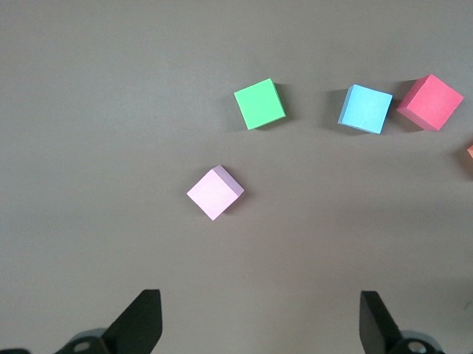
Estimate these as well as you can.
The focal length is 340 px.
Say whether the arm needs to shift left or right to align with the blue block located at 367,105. right
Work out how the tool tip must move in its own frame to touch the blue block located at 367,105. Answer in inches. 5.4 right, 5.8 up, 14.0 forward
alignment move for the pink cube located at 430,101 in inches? 9.1 right, 6.1 up
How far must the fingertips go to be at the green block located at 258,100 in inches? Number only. 15.6
